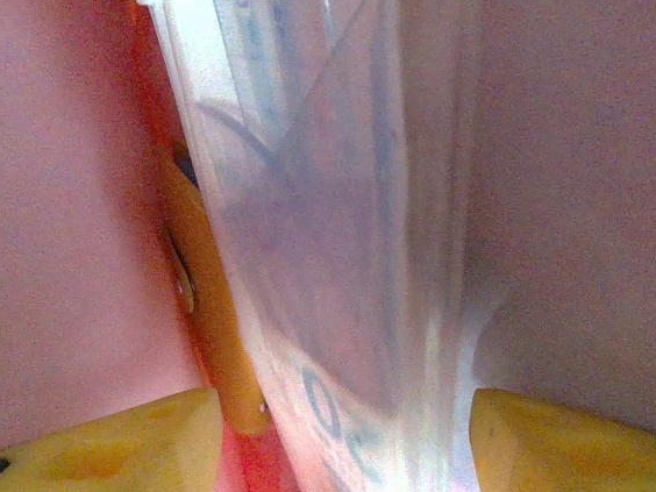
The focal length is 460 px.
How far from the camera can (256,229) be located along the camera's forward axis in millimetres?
114

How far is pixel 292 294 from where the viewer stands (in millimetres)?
114

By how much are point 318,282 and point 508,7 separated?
0.217 ft

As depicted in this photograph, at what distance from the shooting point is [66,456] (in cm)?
6.9

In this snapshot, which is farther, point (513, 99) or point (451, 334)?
point (451, 334)

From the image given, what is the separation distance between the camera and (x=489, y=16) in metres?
0.065

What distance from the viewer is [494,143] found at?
0.073 m

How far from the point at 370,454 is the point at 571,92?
9.6cm

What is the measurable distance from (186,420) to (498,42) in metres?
0.077

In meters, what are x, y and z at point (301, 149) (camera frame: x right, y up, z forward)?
(-0.005, 0.020, 0.095)

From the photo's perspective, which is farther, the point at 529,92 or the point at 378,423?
the point at 378,423

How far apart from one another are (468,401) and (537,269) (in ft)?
0.129

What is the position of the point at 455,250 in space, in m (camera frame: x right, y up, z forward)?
(0.024, -0.001, 0.086)

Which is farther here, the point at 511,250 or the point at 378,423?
the point at 378,423

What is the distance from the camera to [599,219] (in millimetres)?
64

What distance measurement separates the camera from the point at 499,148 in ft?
0.237

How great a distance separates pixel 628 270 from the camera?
0.064 m

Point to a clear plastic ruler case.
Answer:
(320, 189)
